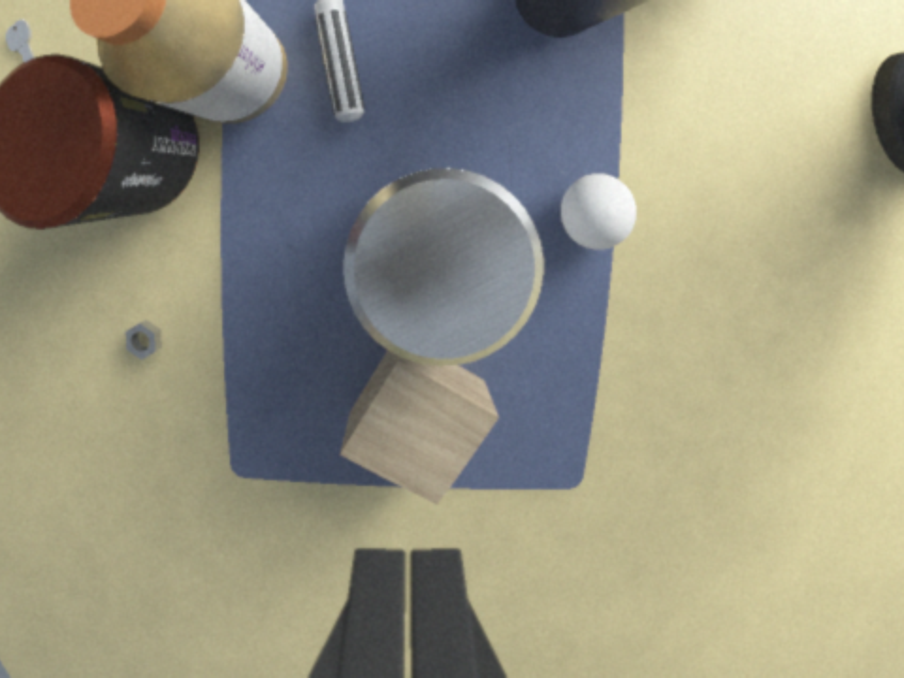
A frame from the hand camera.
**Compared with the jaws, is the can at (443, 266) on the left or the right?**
right

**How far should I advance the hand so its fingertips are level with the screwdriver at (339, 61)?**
21.2 cm

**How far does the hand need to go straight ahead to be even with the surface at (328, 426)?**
23.0 cm

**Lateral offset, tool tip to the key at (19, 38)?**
left 24.0 cm

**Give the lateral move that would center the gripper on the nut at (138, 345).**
left 16.0 cm

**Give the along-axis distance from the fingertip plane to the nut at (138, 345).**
22.6 cm

